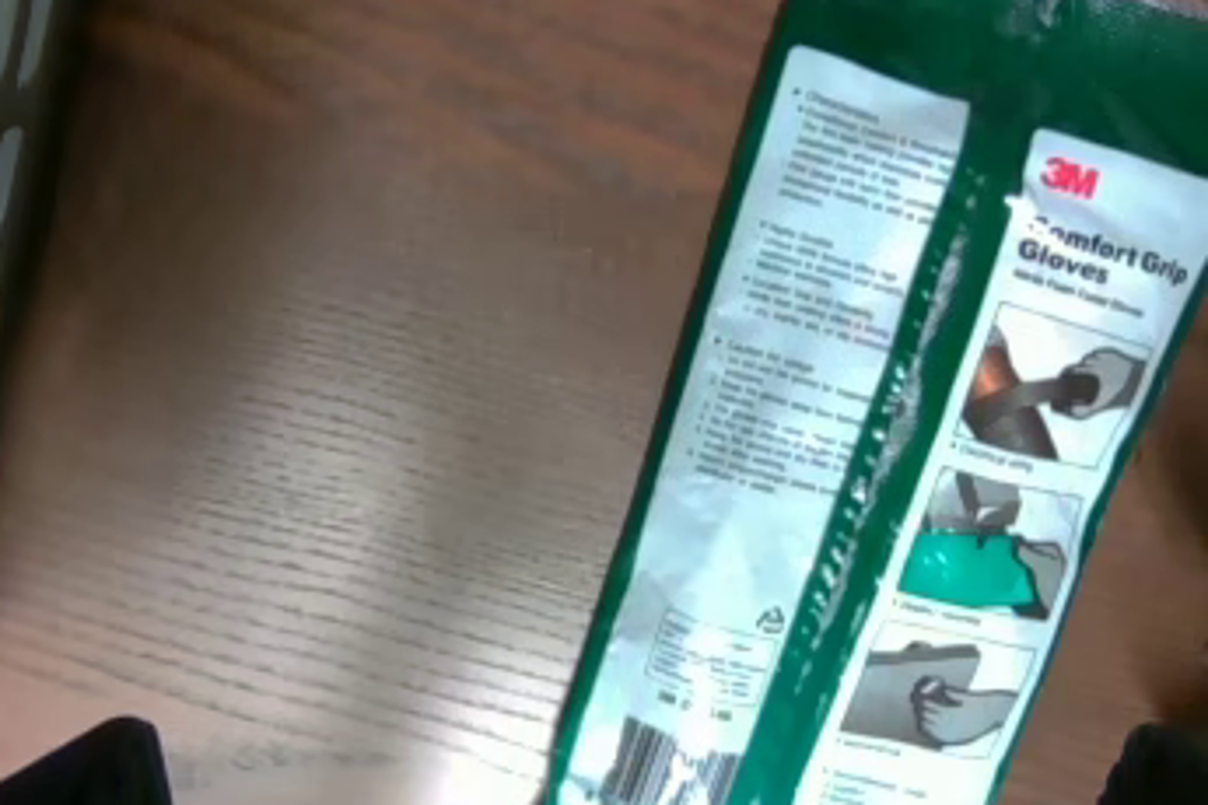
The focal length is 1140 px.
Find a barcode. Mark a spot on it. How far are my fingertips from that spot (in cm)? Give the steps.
Where the fingertips would meet: pixel (615, 784), depth ~ 9.5 cm
Barcode: pixel (663, 789), depth ~ 34.2 cm
Forward = object depth - fingertip depth = 34.2 - 9.5 = 24.7 cm
Right of the fingertips ~ 1.2 cm
Down from the fingertips ~ 8.9 cm
Straight-line distance = sqrt(forward**2 + right**2 + down**2) = sqrt(24.7**2 + 1.2**2 + 8.9**2) = 26.3 cm
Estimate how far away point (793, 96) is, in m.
0.303
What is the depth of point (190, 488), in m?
0.328
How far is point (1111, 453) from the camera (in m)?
0.326
